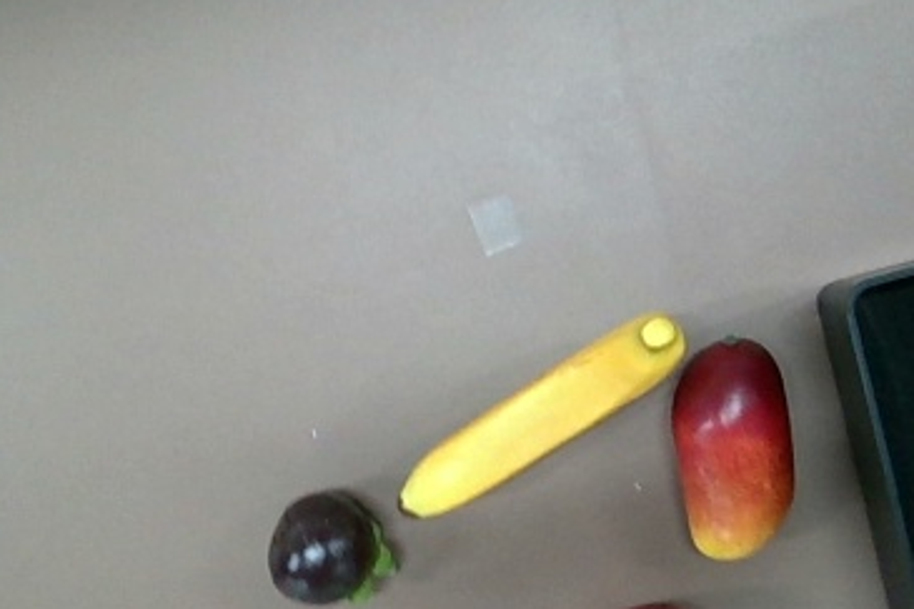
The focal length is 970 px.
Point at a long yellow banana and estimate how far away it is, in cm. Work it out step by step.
Location: (632, 357)
Edge pixels: (523, 390), (558, 444)
Size in pixels = √((558 − 523)² + (444 − 390)²) = 64 px
Actual size ≈ 3.5 cm
Distance from the camera = focal length × actual size / size in pixels = 970 × 3.5 / 64 = 53.0 cm
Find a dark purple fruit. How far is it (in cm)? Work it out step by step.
Location: (326, 550)
Edge pixels: (271, 547), (389, 547)
Size in pixels = 389 − 271 = 118 px
Actual size ≈ 6.7 cm
Distance from the camera = focal length × actual size / size in pixels = 970 × 6.7 / 118 = 55.1 cm
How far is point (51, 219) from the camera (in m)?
0.566
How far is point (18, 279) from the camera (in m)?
0.571
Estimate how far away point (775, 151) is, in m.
0.539
